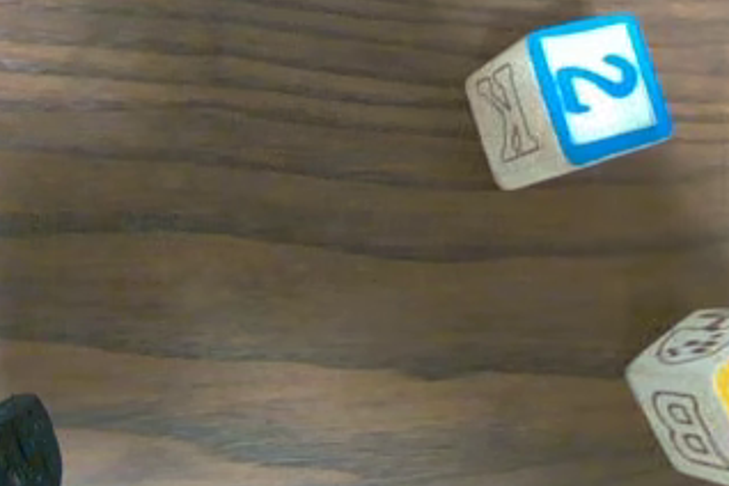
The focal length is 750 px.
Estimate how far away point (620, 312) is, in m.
0.19
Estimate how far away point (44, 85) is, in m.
0.15
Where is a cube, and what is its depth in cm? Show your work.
Position in the image: (718, 377)
Endpoints: (710, 480), (723, 311)
Size in pixels = √((723 - 710)² + (480 - 311)²) = 169 px
Real size ≈ 3.9 cm
Distance from the camera = focal length · real size / size in pixels = 750 · 3.9 / 169 = 17.3 cm
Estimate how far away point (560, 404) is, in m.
0.18
